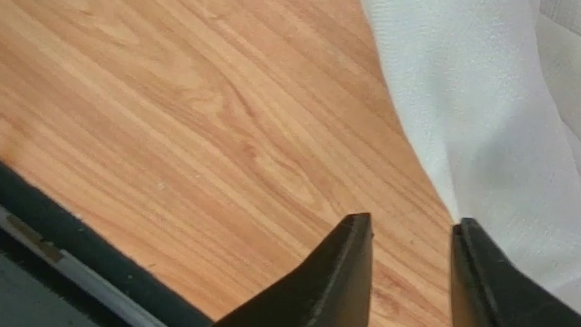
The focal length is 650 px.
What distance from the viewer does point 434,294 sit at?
0.221m

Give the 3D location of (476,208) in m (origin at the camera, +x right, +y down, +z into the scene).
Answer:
(0.047, 0.012, 0.159)

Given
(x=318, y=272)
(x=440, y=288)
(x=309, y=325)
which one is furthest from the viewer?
(x=440, y=288)

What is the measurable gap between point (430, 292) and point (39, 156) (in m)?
0.159

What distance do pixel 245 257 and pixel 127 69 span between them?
0.260ft

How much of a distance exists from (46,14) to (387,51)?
13.8 centimetres

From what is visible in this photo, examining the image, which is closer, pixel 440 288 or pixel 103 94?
pixel 440 288

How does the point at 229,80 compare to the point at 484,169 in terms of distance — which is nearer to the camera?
the point at 484,169

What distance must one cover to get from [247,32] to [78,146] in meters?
0.087

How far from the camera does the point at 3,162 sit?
0.918ft

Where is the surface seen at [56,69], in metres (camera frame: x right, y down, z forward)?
(-0.082, -0.034, 0.251)

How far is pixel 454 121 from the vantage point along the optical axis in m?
0.155

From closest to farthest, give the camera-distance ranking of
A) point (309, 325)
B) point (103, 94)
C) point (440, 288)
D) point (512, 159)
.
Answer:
1. point (309, 325)
2. point (512, 159)
3. point (440, 288)
4. point (103, 94)

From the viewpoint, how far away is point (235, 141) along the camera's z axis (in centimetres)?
23.1

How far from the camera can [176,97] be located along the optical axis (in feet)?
0.768

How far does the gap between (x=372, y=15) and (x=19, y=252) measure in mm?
208

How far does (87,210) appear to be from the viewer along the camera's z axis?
270 millimetres

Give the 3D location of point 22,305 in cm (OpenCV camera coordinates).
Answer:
(-11.3, 6.2, 30.5)

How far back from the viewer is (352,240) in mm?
125

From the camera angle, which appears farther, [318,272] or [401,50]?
[401,50]

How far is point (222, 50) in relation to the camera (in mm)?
220

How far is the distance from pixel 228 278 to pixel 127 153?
60mm

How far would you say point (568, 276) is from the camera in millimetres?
156
